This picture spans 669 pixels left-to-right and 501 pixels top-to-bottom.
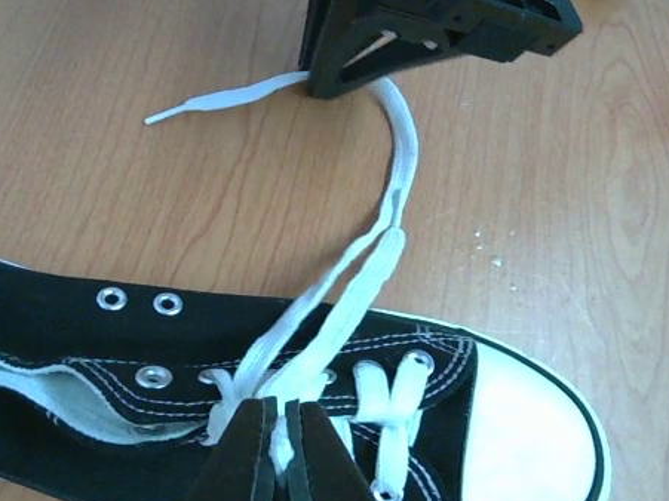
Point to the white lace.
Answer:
(398, 166)

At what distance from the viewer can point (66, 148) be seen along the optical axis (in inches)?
8.93

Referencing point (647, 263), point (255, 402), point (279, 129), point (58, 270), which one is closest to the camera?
point (255, 402)

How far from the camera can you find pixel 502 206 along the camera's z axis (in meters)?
0.269

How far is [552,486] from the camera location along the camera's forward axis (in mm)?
186

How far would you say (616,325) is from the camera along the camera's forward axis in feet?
0.855

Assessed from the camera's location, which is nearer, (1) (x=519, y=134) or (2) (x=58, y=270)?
(2) (x=58, y=270)

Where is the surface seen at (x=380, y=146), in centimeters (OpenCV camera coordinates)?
(2.0, -4.8, 26.5)

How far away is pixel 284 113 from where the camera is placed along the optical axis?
25.9 cm

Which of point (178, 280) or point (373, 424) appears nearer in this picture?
point (373, 424)

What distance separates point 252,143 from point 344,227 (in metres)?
0.054

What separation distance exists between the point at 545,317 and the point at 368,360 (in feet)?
0.340

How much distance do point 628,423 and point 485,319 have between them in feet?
0.224

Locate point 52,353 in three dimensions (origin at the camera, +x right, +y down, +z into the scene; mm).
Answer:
(-81, 30, 160)

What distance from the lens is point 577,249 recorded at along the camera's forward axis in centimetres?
27.0

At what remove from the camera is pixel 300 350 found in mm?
181

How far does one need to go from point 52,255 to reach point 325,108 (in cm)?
13.4

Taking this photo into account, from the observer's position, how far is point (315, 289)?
22.7 cm
